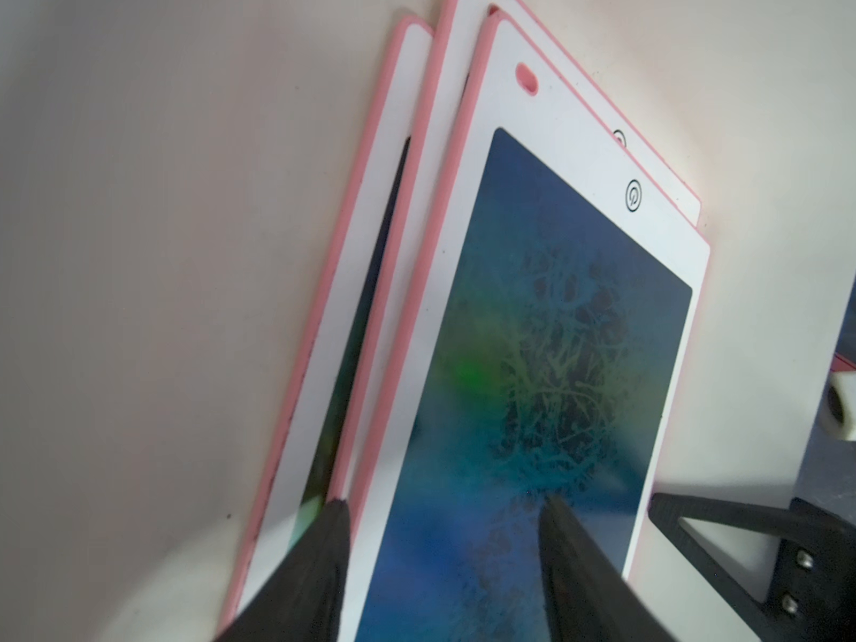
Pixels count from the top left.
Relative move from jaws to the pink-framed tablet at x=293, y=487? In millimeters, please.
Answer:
38 left, 7 up, 4 forward
